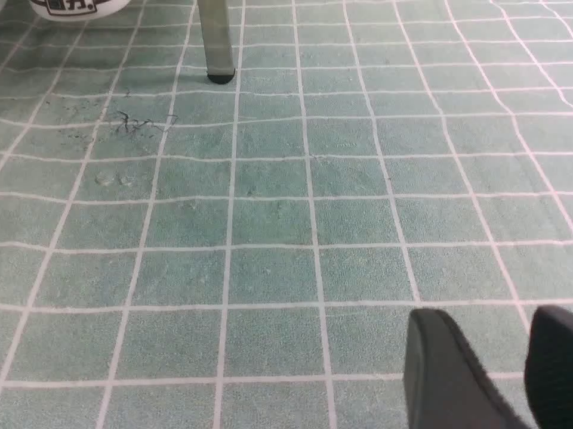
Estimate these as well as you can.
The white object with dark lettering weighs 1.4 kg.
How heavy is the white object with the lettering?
1.4 kg

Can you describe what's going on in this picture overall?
The view looks across a green surface covered in a grid of pale lines, with a few dark scuffs toward the left. A metal post and part of a white object with dark lettering show at the top, and the dark gripper fingers reach in at the lower right.

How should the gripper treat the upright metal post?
Steer around it without bumping it.

Let me know whether the shelf leg seen at 216,41 is farther from the camera than 0.17 meters.
yes

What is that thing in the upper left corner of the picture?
It is the lower part of a rounded white object with dark lettering on it.

Determine whether the spot at 419,84 or the spot at 417,348 is closer to the camera.
the spot at 417,348

